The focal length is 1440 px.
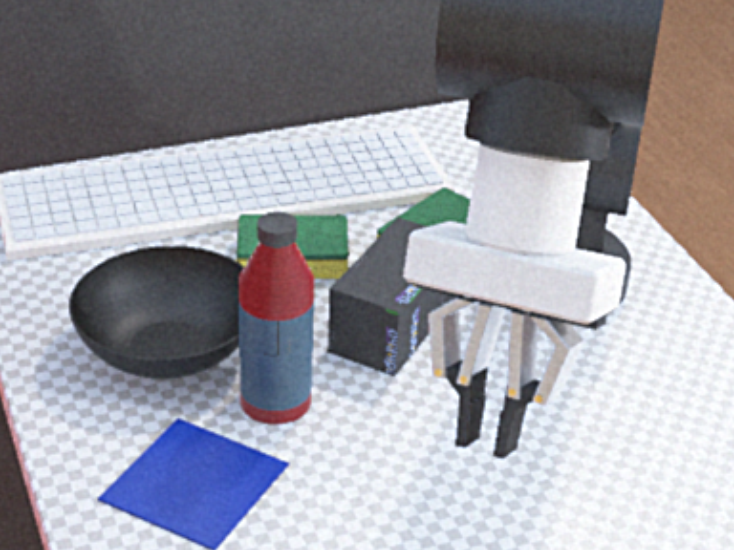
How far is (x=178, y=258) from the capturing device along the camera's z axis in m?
1.277

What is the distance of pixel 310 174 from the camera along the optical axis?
4.731 ft

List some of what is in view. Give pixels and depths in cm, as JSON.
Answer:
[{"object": "bowl", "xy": [159, 310], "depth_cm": 127.2}, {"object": "box", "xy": [381, 306], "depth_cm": 118.6}, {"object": "bottle", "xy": [276, 325], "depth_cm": 110.9}, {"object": "keyboard", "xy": [211, 190], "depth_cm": 141.8}]

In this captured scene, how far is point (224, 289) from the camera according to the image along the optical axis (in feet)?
4.155

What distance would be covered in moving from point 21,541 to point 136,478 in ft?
2.780

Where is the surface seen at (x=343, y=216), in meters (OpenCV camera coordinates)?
(-0.022, -0.055, 1.363)

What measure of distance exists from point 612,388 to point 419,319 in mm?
174

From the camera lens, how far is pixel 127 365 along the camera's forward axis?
3.806 feet

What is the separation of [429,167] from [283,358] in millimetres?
398

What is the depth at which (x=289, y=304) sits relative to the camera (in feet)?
3.608

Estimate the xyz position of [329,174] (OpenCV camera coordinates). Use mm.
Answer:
(-37, -100, 1444)

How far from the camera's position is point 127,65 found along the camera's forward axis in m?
1.559

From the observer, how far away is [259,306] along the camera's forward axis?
110.1 cm

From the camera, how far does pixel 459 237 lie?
775mm
